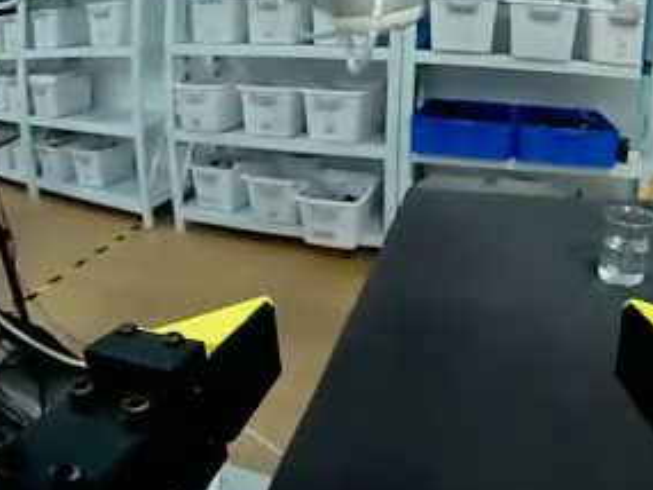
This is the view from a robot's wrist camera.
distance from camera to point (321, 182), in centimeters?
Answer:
232.2 cm
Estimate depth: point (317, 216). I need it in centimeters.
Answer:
208.9 cm
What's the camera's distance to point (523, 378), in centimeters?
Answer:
37.8 cm
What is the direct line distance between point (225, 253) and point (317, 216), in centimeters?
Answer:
55.2 cm
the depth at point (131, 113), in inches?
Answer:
113.6 in
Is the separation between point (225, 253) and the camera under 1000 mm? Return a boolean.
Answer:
false
